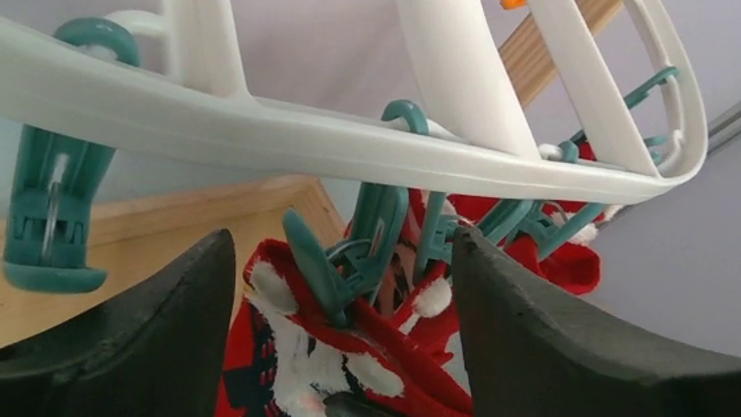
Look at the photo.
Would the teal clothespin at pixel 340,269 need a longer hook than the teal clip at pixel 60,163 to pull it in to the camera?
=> Yes
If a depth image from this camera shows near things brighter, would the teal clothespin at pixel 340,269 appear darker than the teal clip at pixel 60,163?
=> Yes
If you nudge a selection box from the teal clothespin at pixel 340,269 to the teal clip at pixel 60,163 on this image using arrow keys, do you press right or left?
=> Left
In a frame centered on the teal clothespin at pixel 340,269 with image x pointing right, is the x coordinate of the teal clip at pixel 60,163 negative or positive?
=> Negative
